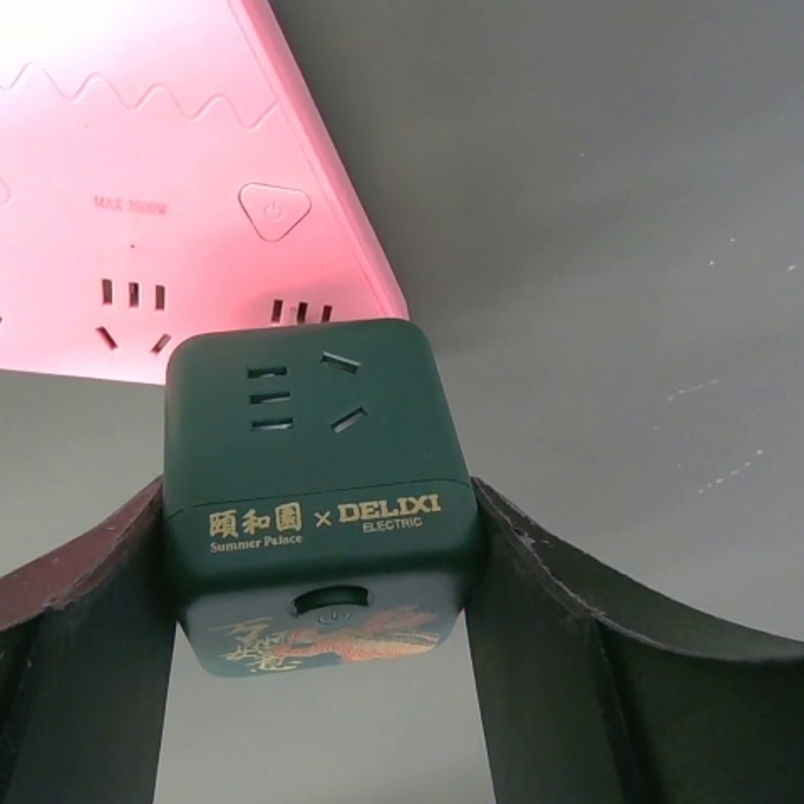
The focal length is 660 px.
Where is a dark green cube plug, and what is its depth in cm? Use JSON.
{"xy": [305, 427], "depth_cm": 12.6}
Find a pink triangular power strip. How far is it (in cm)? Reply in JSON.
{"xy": [94, 170], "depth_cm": 14.1}
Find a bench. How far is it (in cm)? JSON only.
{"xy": [679, 220], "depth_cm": 20.2}
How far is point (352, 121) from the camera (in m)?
0.178
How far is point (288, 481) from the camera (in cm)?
11.9
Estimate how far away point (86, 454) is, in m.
0.226
